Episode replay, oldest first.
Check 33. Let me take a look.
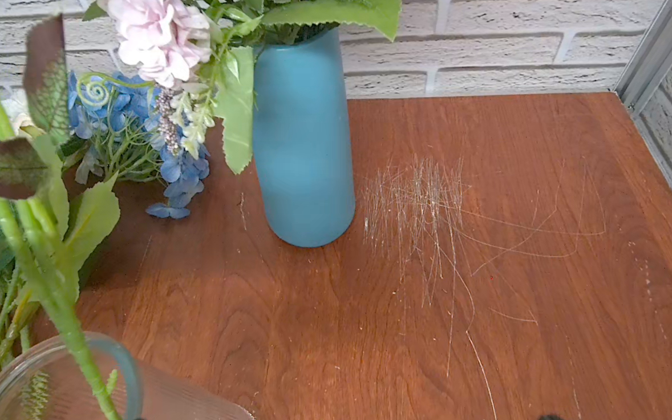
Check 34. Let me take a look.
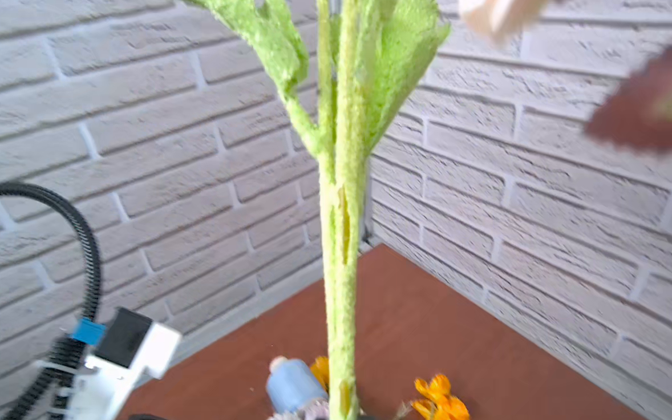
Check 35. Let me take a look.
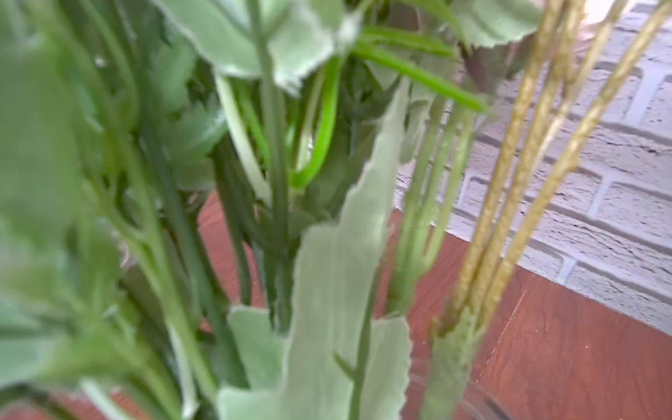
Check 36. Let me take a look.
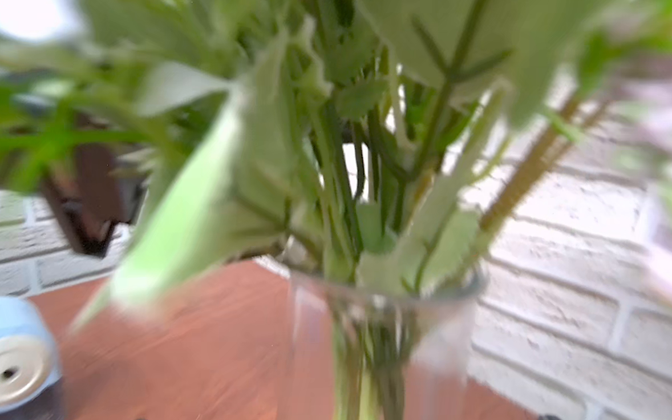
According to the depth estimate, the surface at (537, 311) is 36.4 cm from the camera.
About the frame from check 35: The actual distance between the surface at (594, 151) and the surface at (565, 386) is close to 21.5 cm.
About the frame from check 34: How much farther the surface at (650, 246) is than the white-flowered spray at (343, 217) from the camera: 31.9 cm.
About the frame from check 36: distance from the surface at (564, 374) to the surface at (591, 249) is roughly 11.5 cm
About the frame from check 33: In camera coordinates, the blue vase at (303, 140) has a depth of 30.0 cm.
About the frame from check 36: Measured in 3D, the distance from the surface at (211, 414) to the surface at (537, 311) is 30.8 cm.
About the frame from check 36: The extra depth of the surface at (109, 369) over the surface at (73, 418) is 5.7 cm.
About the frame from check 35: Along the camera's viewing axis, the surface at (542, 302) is 39.1 cm out.
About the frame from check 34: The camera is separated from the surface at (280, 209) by 70.7 cm.
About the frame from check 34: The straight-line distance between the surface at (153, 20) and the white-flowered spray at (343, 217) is 50.8 cm.
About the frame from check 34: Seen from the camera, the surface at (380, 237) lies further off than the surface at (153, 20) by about 33.5 cm.
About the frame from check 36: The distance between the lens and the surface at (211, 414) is 31.9 cm.
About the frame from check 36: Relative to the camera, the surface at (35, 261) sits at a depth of 53.8 cm.
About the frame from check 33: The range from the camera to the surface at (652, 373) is 32.5 cm.
